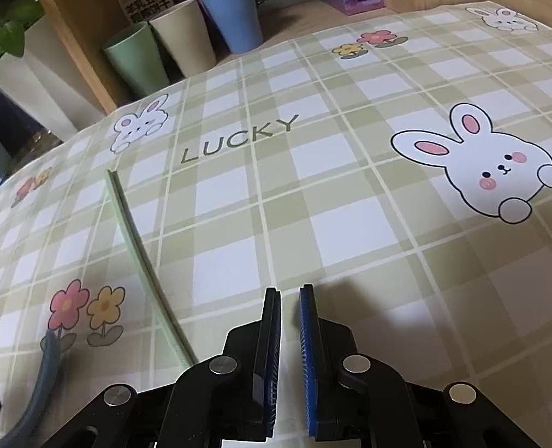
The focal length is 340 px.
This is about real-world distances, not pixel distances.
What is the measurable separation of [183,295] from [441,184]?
14.2 centimetres

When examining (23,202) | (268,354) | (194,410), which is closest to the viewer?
(194,410)

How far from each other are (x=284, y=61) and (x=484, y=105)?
203 mm

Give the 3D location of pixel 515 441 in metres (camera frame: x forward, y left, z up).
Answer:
(0.045, -0.048, -0.045)

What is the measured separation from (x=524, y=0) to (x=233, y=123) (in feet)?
1.260

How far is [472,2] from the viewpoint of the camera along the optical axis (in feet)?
1.066

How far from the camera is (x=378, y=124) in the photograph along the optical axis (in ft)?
0.660

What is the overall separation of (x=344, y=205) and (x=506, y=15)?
1.163ft

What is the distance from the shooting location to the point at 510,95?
18.2cm

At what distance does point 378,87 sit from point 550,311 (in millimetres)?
195

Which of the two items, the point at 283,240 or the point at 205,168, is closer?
the point at 283,240

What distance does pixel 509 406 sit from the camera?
0.084 metres

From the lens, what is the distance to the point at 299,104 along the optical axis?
0.245 metres

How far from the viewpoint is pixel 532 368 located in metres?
0.088

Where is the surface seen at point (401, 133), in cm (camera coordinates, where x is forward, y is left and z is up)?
(18.9, -7.6, 5.4)

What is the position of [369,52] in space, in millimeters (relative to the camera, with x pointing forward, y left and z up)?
(276, -86, 160)

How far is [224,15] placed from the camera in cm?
39.0

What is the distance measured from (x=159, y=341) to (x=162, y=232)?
0.073 meters

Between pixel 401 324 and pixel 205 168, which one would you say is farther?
pixel 205 168

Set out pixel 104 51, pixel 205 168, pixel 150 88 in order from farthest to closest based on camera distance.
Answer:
pixel 150 88, pixel 104 51, pixel 205 168

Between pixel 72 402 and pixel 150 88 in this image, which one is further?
pixel 150 88

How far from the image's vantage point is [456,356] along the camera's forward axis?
104 mm

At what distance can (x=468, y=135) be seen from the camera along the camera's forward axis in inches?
6.73
